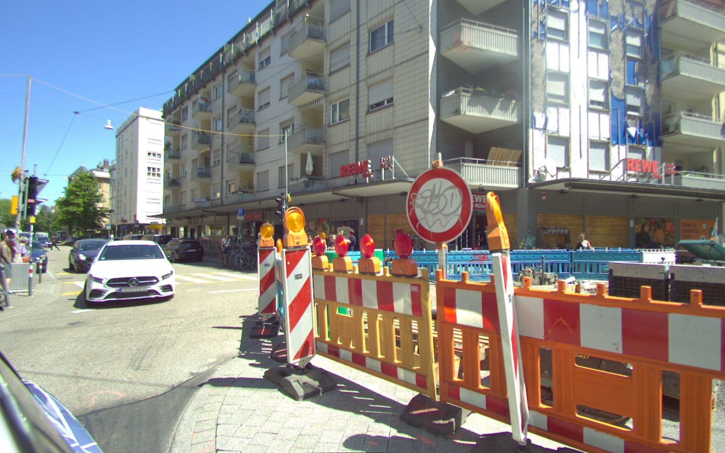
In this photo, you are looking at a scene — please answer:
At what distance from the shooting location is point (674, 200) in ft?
61.0

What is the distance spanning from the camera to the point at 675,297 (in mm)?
10433

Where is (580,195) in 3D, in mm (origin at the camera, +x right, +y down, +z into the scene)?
(9801, -1279, 16541)

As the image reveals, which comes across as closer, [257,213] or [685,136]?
[685,136]

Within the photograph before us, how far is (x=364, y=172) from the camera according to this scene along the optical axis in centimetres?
1571

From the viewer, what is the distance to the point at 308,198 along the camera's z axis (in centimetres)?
1925

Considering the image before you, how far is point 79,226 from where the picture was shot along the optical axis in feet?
216

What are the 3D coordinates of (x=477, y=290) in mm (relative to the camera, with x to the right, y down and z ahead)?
(3699, 1954, 11538)

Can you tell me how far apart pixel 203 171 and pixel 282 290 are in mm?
23513

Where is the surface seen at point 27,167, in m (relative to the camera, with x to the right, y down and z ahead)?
(-12.18, -2.07, 13.93)

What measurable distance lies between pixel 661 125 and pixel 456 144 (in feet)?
35.8

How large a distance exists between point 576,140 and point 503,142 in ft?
11.0

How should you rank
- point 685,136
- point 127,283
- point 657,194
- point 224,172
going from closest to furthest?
point 127,283, point 657,194, point 685,136, point 224,172

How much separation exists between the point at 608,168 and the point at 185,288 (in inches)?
724

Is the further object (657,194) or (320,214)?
(320,214)

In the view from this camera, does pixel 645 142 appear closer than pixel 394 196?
No

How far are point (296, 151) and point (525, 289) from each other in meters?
14.0

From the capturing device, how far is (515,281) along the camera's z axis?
41.2 ft

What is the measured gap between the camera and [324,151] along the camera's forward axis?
66.2 feet

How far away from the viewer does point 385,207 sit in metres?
17.4

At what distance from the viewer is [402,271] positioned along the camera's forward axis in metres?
6.59

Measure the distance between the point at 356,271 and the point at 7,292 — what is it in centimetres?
932

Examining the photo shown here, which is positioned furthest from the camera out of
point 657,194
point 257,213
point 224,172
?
point 224,172
